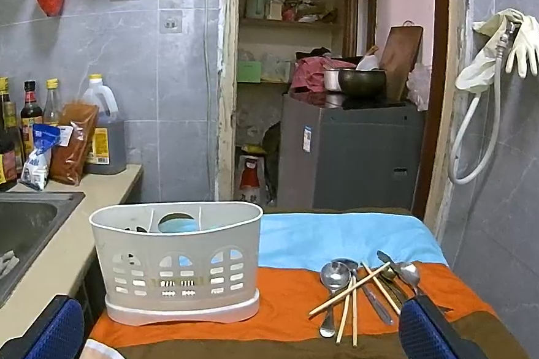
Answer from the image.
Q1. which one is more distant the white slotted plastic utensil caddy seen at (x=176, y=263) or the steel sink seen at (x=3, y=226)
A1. the steel sink

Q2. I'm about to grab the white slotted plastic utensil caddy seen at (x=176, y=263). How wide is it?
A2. 7.1 in

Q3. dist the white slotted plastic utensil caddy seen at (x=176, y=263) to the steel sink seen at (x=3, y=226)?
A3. 23.8 in

